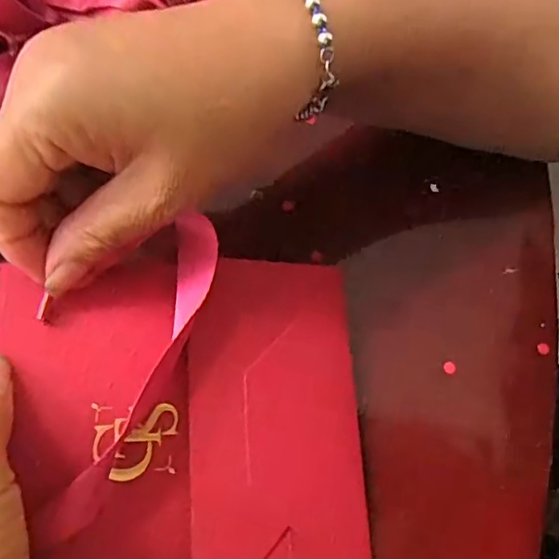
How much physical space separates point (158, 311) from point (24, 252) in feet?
0.172

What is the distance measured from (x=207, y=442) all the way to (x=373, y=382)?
7.8 centimetres

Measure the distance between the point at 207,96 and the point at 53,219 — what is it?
79 millimetres

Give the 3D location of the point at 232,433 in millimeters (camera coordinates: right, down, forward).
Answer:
(-18, 58, 210)

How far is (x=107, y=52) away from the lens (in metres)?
0.168

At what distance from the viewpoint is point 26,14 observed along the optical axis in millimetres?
277

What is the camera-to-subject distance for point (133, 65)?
168mm

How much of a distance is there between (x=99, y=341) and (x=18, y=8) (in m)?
0.173

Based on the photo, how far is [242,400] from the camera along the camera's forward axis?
214mm

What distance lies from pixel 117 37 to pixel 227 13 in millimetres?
36

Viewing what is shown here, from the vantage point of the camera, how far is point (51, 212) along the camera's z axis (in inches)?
8.23

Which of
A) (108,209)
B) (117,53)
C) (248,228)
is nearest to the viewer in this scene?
(117,53)

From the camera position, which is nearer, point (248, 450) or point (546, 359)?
point (248, 450)

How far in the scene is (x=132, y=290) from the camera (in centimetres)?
22.2

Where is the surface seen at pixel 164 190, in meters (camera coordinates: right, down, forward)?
(-0.037, -0.029, 0.186)

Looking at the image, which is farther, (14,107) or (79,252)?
(79,252)

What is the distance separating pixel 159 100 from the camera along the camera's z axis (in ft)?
0.558

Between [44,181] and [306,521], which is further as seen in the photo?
[306,521]

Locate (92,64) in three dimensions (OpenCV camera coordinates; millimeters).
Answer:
(-54, -61, 166)

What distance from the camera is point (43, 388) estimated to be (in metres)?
0.200

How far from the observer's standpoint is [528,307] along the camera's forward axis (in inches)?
10.27

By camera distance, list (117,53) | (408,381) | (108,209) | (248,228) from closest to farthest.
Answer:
(117,53) → (108,209) → (408,381) → (248,228)
